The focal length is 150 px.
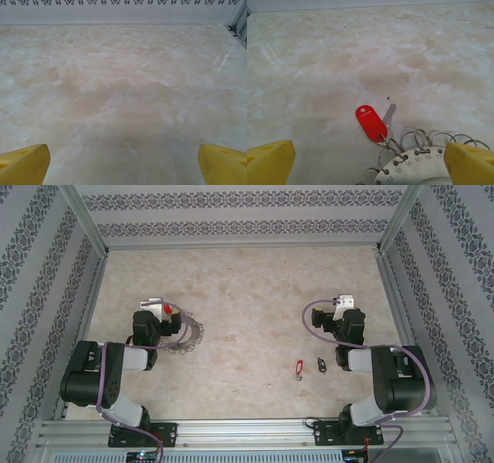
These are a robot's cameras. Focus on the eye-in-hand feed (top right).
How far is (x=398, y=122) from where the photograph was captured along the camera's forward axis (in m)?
0.17

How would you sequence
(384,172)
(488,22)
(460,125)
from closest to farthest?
(384,172) → (460,125) → (488,22)

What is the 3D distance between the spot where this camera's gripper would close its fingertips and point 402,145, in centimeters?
7.2

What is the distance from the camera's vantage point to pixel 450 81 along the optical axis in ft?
0.67

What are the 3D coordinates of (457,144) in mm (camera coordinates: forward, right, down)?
(84, 51, 28)

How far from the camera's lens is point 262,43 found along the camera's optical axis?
28.1 cm

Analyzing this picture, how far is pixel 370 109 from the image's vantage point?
0.18 meters

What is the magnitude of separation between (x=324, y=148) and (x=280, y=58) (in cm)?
18.1

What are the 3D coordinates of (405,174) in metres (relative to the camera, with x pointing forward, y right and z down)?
(0.137, 0.034, 0.073)

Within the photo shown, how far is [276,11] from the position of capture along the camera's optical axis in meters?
0.37

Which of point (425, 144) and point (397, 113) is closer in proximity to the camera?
point (425, 144)

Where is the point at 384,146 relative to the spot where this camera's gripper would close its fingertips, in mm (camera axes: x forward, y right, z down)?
(61, 16, 19)

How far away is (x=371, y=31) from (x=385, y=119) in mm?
190

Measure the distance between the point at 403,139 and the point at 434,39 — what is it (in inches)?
7.76

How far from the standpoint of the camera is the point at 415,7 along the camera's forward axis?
34.7 cm

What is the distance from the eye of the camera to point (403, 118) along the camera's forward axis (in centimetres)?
17.3

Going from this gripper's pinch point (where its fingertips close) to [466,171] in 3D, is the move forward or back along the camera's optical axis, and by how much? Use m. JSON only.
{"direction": "back", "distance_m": 0.019}

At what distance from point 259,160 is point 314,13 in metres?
0.37

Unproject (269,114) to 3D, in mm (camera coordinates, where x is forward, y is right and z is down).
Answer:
(184, -120, 26)

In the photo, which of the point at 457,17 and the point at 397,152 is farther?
the point at 457,17

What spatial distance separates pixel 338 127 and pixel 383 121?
50mm

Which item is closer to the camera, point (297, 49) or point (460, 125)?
point (460, 125)

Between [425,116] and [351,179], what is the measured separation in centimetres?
10.2

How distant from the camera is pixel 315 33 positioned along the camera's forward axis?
0.973 feet

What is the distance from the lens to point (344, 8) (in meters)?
0.36

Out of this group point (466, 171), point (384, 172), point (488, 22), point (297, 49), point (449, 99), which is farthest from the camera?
point (488, 22)

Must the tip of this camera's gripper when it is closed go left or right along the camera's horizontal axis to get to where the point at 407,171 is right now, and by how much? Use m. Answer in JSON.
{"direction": "right", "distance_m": 0.035}
